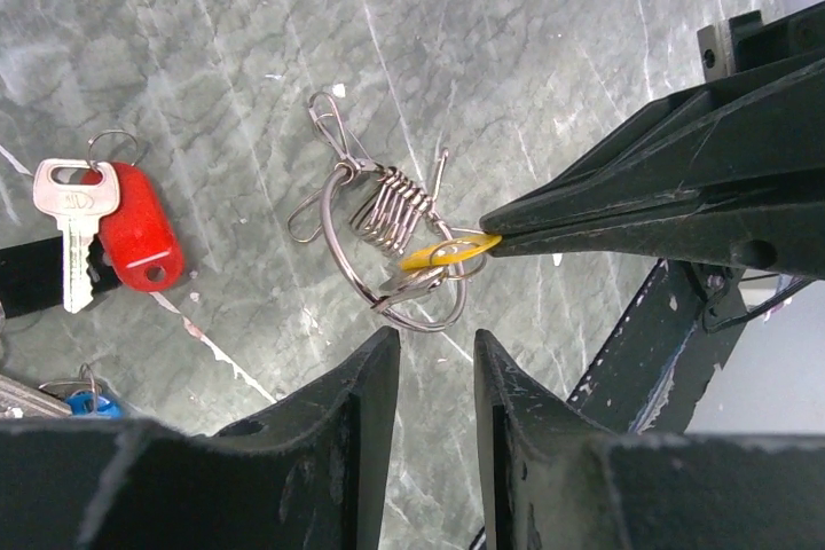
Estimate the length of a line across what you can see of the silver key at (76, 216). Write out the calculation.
Physical size ≈ 5.3 cm
Edges: (76, 159), (76, 312)
Size in pixels = 312 − 159 = 153 px
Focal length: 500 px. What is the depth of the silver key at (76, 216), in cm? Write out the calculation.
Depth = focal length × physical size / size in pixels = 500 × 5.3 / 153 = 17.3 cm
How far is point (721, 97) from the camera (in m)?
0.14
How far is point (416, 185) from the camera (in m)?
0.25
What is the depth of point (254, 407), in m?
0.21
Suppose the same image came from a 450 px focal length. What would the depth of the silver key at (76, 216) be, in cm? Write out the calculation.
Depth = focal length × physical size / size in pixels = 450 × 5.3 / 153 = 15.6 cm
